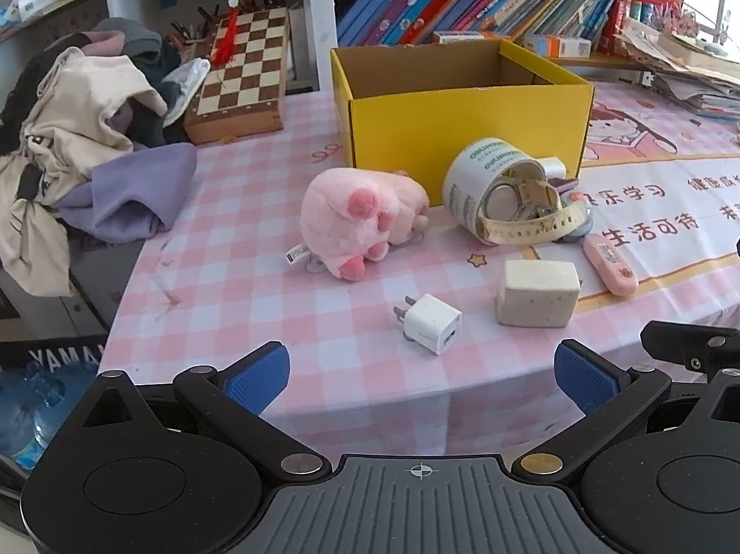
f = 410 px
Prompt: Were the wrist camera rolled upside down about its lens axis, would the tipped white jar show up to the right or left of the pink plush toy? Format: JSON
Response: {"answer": "left"}

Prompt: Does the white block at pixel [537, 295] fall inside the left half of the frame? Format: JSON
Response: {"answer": "no"}

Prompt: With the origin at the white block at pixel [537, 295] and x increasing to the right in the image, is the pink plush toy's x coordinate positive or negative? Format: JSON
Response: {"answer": "negative"}

